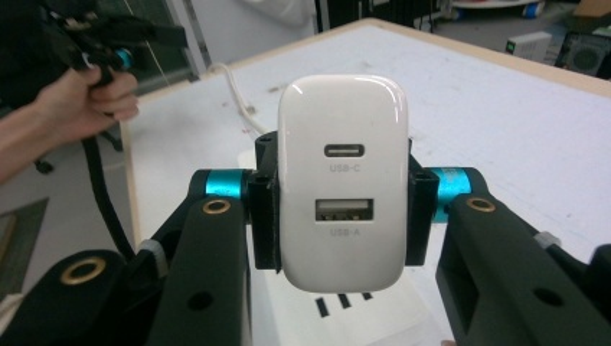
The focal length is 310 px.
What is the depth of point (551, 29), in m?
2.102
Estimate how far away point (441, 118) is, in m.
0.363
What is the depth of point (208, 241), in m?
0.065
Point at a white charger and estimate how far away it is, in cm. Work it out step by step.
Position in the image: (342, 120)
Edges: (343, 75), (343, 291)
Size in pixels = 291 - 75 = 216 px
Physical size ≈ 6.0 cm
Distance from the camera = focal length × physical size / size in pixels = 310 × 6.0 / 216 = 8.6 cm
